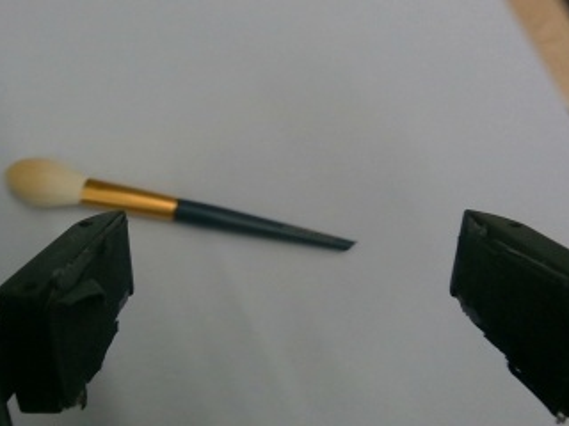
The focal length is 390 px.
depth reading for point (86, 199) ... 182mm.
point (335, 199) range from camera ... 236mm.
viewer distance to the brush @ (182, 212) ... 195mm.
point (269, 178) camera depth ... 227mm.
